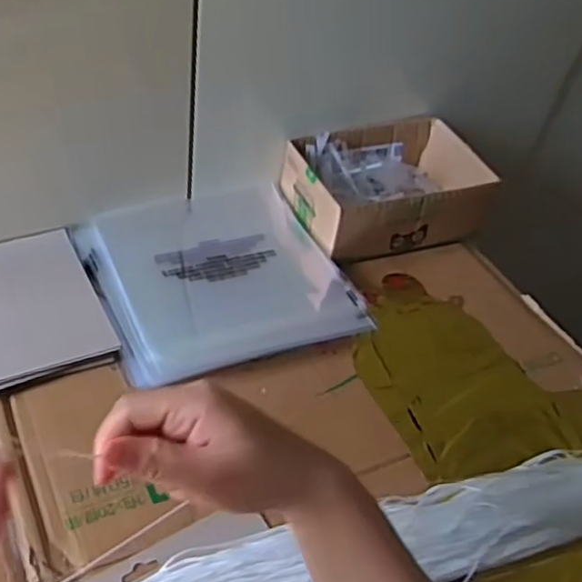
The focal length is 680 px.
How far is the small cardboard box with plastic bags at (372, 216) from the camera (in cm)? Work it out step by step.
Opposite edges: (289, 207), (492, 170)
Real size ~ 21.4 cm
Apparent size = sqrt((492 - 289)**2 + (207 - 170)**2) = 206 px
Depth = focal length * real size / apparent size = 680 * 21.4 / 206 = 70.6 cm
